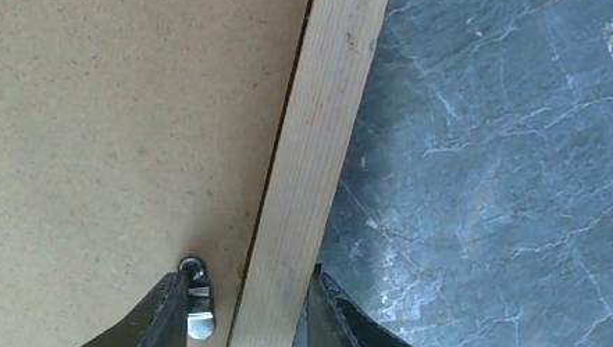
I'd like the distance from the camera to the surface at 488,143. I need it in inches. 6.0 in
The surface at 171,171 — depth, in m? 0.151 m
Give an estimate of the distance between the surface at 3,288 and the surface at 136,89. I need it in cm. 6.8 cm
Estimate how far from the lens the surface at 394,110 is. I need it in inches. 5.9 in
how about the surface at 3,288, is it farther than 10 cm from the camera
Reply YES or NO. YES
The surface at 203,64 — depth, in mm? 146 mm
